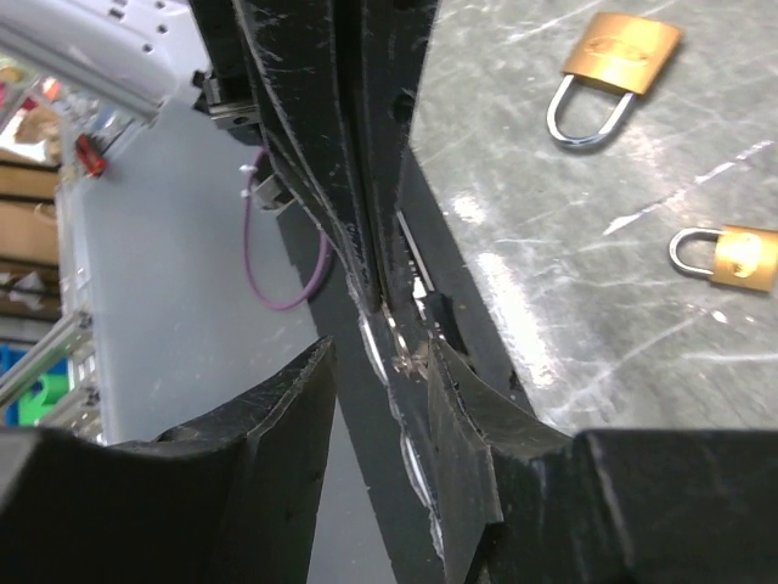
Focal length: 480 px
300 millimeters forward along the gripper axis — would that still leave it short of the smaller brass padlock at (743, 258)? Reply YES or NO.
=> NO.
